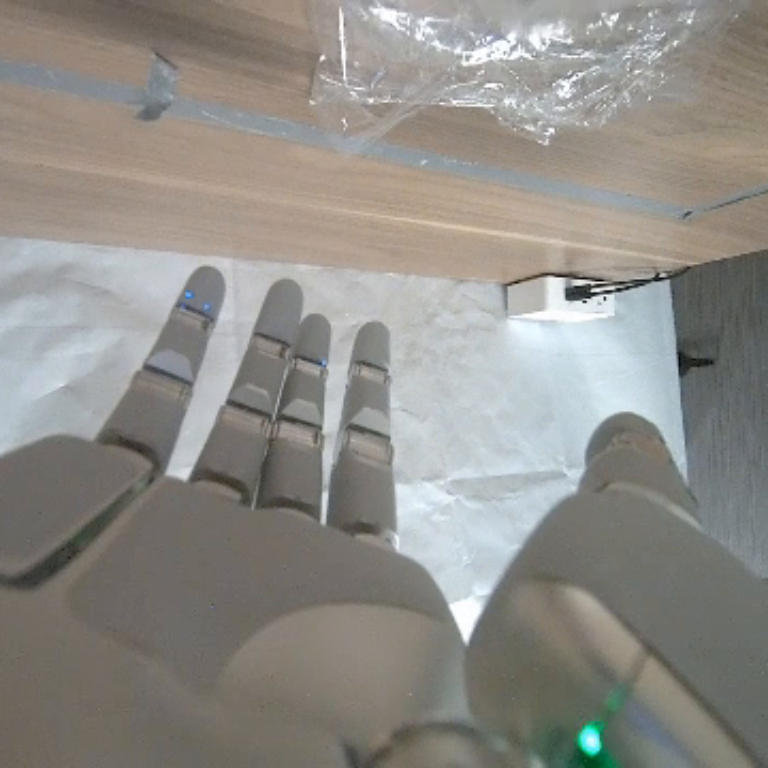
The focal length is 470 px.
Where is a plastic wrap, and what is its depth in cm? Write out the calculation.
Position in the image: (553, 62)
Endpoints: (316, 74), (670, 74)
Size in the image = 670 - 316 = 354 px
Actual size ≈ 16.8 cm
Depth = focal length * actual size / size in the image = 470 * 16.8 / 354 = 22.3 cm
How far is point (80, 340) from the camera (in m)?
0.456
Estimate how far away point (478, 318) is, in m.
0.663
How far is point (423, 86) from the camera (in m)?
0.225
